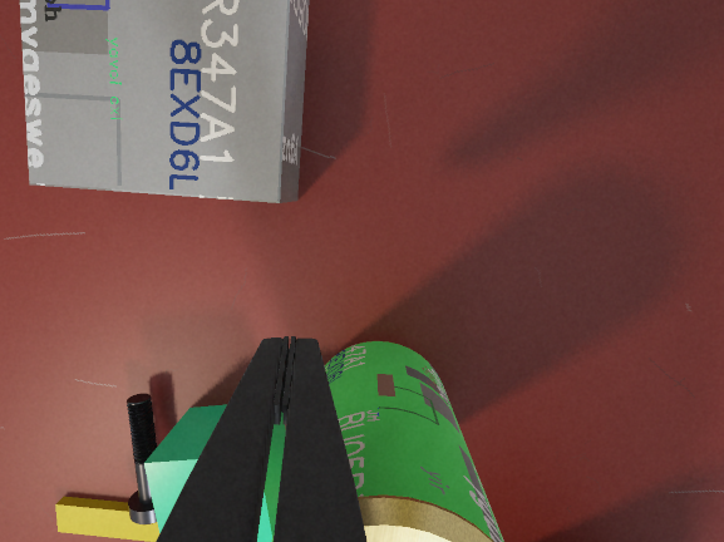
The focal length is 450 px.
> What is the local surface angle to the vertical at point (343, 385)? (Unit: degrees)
0 deg
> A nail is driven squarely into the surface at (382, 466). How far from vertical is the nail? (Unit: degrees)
90 deg
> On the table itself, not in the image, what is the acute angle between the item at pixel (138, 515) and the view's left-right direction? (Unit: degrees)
88 deg
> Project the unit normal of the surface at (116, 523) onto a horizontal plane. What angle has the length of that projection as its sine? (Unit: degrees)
0 deg
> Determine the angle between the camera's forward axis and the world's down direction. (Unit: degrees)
10 deg
